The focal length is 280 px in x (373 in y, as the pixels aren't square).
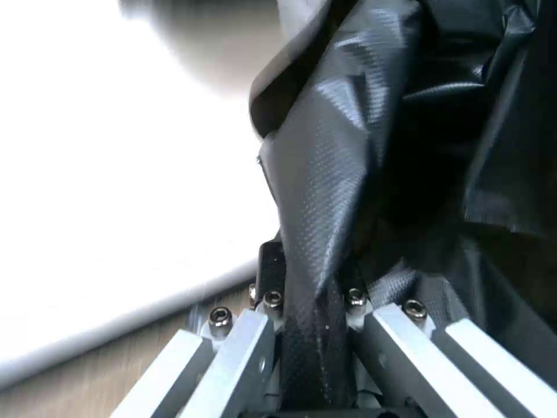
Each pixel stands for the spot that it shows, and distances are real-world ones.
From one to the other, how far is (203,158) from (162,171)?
0.190 ft

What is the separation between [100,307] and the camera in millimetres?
423

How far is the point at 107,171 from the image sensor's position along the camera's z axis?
367 mm

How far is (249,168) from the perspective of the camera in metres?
0.456

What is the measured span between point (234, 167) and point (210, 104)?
0.084m

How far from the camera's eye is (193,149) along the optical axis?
0.406 meters

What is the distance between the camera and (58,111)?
32.5cm

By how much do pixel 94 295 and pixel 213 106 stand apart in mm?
270

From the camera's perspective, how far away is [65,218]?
365 millimetres

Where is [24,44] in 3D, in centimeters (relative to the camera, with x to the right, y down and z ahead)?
(-26.4, -13.2, 29.2)

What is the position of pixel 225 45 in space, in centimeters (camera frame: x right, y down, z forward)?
(-6.8, -16.2, 36.3)

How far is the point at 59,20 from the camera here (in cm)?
29.4

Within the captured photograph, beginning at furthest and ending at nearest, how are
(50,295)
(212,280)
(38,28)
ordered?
(212,280)
(50,295)
(38,28)

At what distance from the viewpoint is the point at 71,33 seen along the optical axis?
0.990 ft

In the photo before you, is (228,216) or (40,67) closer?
(40,67)

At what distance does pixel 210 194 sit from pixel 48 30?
23.6cm

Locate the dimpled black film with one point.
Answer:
(325, 191)

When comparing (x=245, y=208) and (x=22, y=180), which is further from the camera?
(x=245, y=208)
